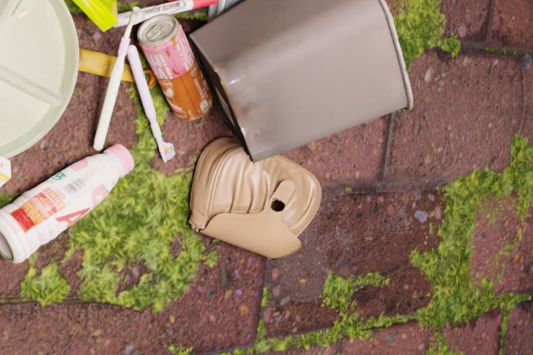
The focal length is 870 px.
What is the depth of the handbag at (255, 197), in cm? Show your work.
Edge pixels: (194, 170), (316, 214)
True span across the view ≈ 18.6 cm
Span in pixels = √((316 - 194)² + (214 - 170)²) = 130 px
Distance from the camera = focal length · true span / span in pixels = 870 · 18.6 / 130 = 124.5 cm
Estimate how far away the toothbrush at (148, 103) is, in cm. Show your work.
Edge pixels: (128, 46), (170, 160)
True span across the view ≈ 15.8 cm
Span in pixels = √((170 - 128)² + (160 - 46)²) = 121 px
Distance from the camera = focal length · true span / span in pixels = 870 · 15.8 / 121 = 113.6 cm
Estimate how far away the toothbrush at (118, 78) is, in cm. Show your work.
Edge pixels: (136, 7), (95, 151)
True span across the view ≈ 18.5 cm
Span in pixels = √((136 - 95)² + (151 - 7)²) = 150 px
Distance from the camera = focal length · true span / span in pixels = 870 · 18.5 / 150 = 107.3 cm
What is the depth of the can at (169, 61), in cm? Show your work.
Edge pixels: (151, 17), (201, 117)
True span across the view ≈ 14.5 cm
Span in pixels = √((201 - 151)² + (117 - 17)²) = 112 px
Distance from the camera = focal length · true span / span in pixels = 870 · 14.5 / 112 = 112.6 cm
